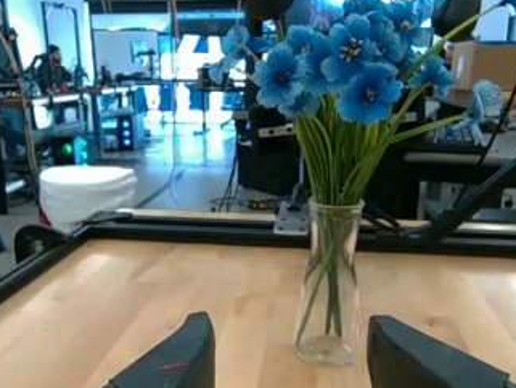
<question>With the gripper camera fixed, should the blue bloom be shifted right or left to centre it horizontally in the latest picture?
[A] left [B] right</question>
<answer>A</answer>
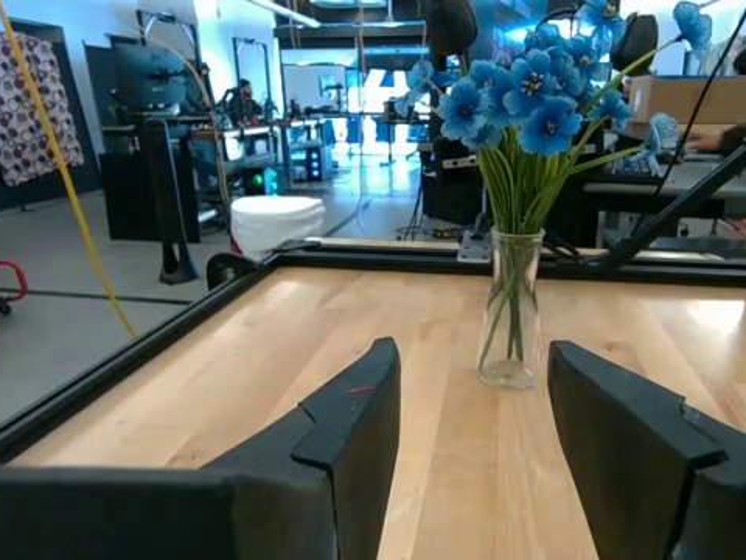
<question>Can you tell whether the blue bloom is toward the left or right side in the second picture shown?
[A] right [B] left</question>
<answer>A</answer>
